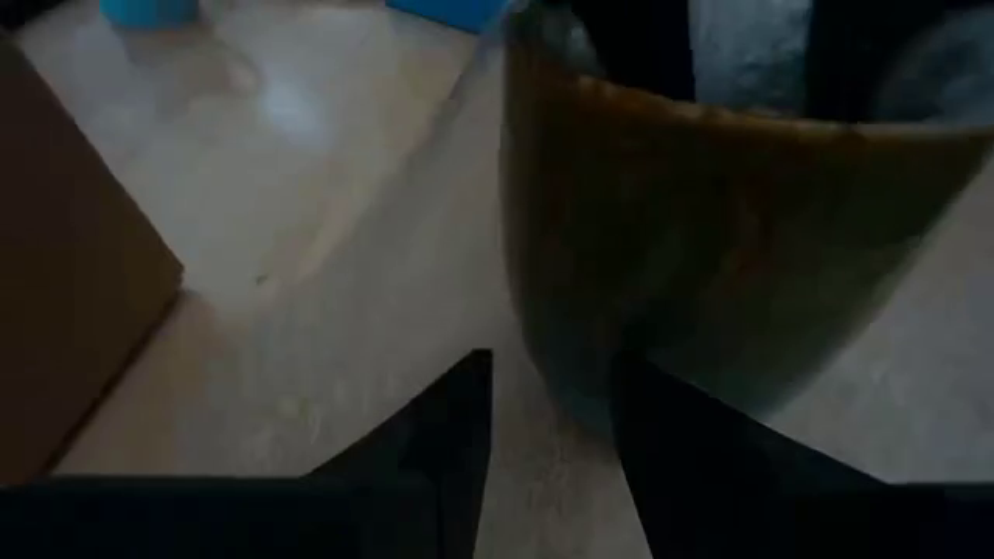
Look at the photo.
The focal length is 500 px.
Input: By how much, and which way, is the box at pixel (90, 270) off to the side of the gripper?
Output: Left 15.0 centimetres
Input: Going 5 centimetres along the direction the fingers point: short of the box at pixel (90, 270) still? Yes or no?
Output: Yes
